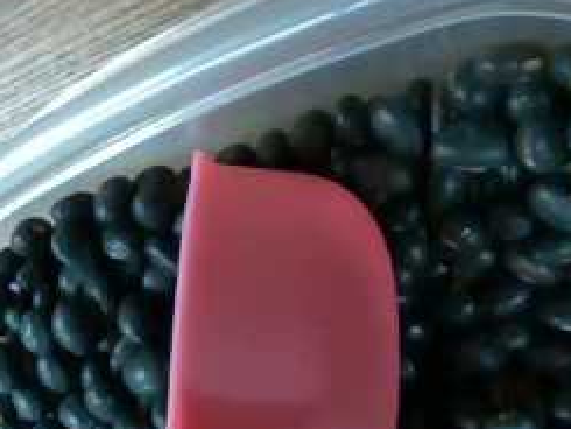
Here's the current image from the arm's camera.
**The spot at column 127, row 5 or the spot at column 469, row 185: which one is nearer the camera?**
spot at column 469, row 185

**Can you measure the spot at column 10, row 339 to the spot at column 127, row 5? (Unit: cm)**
9.6

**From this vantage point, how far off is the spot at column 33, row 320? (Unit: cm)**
13.9

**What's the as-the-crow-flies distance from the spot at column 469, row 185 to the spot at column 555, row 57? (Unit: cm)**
2.3

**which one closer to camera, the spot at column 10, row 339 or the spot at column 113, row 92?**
spot at column 113, row 92

